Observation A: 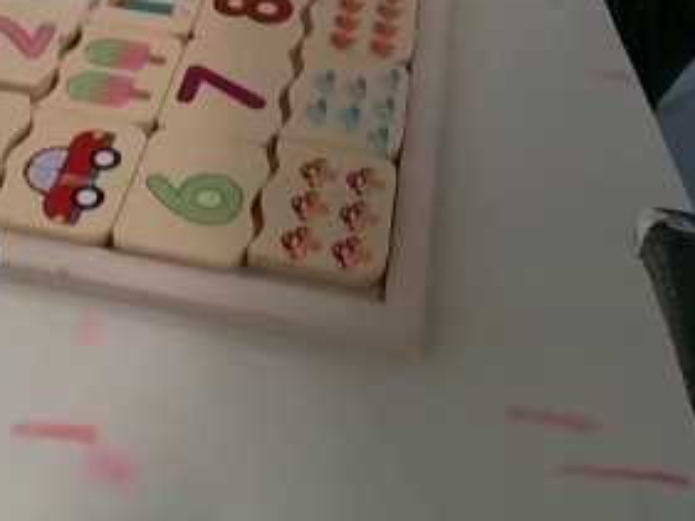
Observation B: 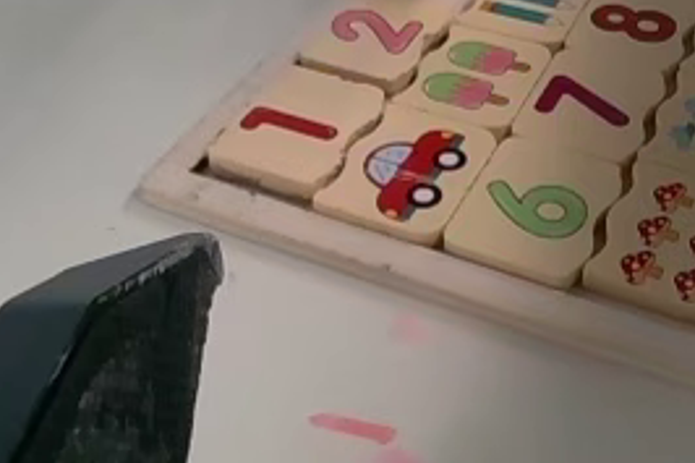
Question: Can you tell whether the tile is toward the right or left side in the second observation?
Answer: Right.

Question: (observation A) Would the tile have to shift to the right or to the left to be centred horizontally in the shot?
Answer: Right.

